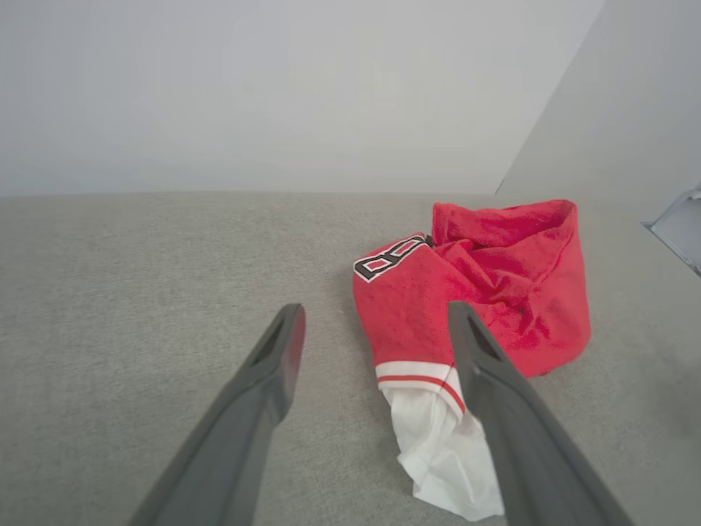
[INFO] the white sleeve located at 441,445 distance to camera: 217 mm
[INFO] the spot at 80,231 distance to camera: 336 mm
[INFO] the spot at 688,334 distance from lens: 393 mm
